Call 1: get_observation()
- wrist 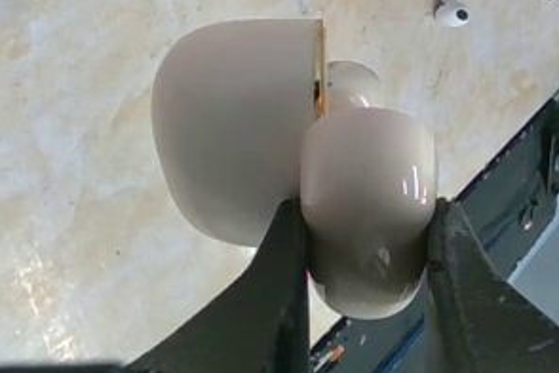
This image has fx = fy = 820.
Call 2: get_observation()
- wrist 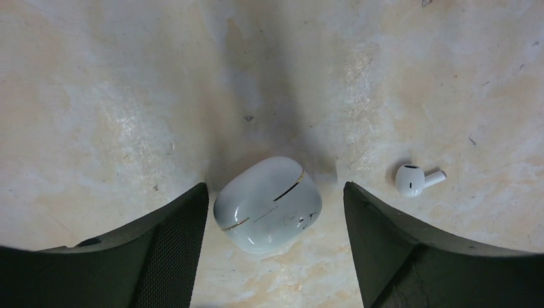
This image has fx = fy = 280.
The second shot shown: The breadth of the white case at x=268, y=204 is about 4.9 centimeters.
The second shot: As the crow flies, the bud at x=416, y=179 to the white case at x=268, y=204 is 8.4 centimeters.
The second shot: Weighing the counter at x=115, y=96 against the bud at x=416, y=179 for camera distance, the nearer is the counter.
